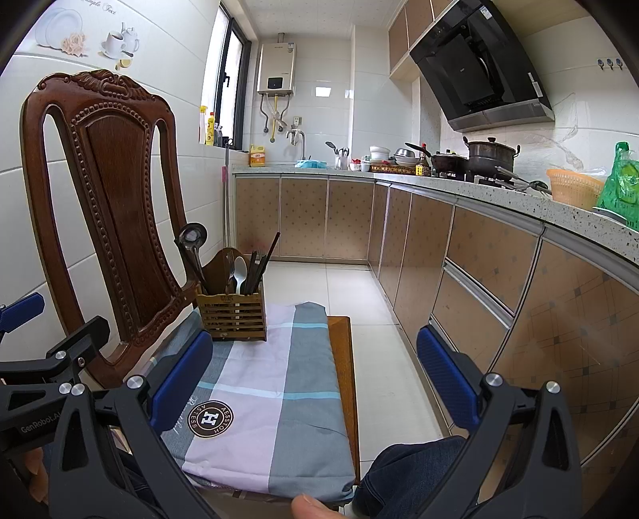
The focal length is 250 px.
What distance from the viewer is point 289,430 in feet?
0.980

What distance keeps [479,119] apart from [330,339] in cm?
145.6

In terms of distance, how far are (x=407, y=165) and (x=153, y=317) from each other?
1842 mm

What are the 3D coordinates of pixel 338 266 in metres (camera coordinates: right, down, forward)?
(0.179, 0.057, 2.070)

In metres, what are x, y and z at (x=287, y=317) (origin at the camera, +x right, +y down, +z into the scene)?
(-0.074, 0.144, 0.597)

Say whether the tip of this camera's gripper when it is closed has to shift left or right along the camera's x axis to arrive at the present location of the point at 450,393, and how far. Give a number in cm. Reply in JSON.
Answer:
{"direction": "right", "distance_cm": 4.9}

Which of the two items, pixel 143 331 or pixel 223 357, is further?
pixel 223 357

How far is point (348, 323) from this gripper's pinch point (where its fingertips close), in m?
0.489

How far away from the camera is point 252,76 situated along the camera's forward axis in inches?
75.94

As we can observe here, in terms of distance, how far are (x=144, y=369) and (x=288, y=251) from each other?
1.748 metres

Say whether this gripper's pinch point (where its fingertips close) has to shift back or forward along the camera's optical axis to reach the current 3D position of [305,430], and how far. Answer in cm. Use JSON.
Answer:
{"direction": "forward", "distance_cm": 17.1}

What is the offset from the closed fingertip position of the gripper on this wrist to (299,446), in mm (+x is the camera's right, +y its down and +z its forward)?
(-25, 226, 142)

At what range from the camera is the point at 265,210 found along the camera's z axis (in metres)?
1.946

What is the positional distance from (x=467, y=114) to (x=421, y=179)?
2.469 ft

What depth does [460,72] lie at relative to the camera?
905 millimetres

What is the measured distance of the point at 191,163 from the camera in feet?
3.674

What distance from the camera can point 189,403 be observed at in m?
0.327

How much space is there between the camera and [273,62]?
1.795 metres

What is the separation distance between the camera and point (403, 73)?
153.8 centimetres

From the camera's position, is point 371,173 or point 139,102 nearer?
point 139,102

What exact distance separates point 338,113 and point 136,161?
7.086 ft

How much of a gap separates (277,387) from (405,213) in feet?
3.574

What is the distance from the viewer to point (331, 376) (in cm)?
41.1

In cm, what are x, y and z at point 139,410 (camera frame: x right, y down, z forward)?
(-5.3, 4.5, 4.8)

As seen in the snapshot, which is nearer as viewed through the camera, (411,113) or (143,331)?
(143,331)

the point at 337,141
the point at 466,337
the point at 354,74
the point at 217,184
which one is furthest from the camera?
the point at 337,141

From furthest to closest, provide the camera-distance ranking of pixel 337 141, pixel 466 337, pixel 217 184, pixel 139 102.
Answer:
pixel 337 141, pixel 217 184, pixel 466 337, pixel 139 102
